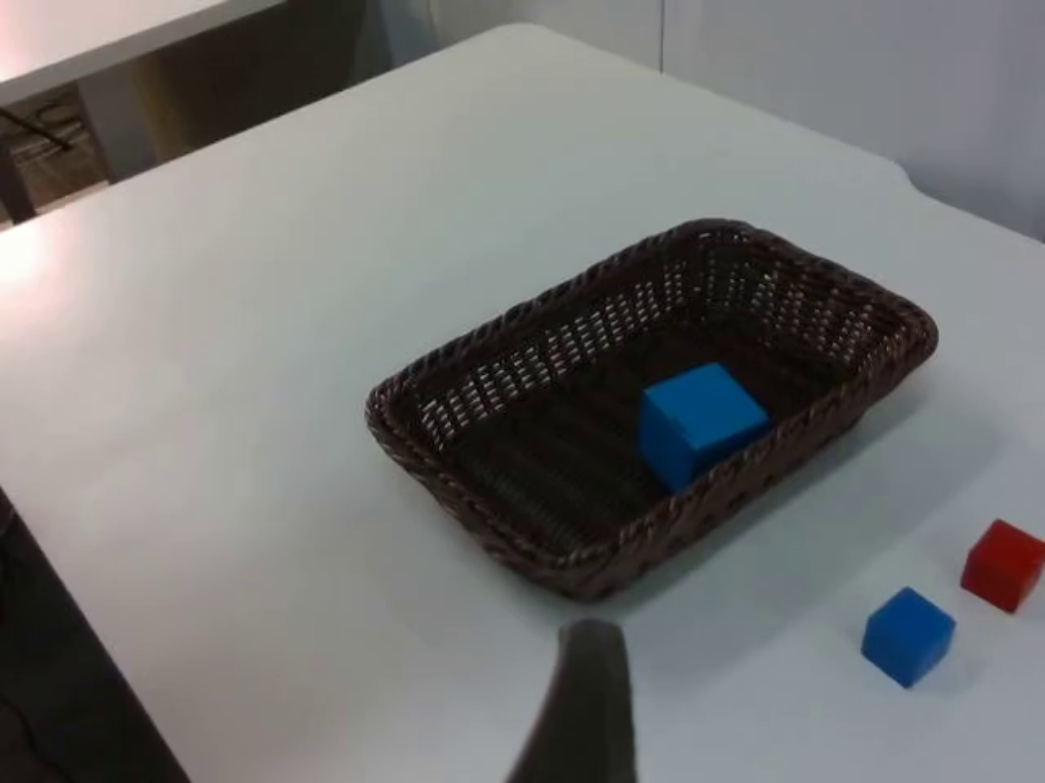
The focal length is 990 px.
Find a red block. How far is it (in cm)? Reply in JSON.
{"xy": [1006, 558], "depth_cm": 50.1}
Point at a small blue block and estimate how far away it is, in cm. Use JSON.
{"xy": [908, 635], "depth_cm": 47.6}
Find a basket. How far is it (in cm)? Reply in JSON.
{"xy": [513, 420], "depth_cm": 64.2}
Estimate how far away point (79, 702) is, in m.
1.47
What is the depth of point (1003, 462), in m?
0.59
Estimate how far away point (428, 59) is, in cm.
111.5
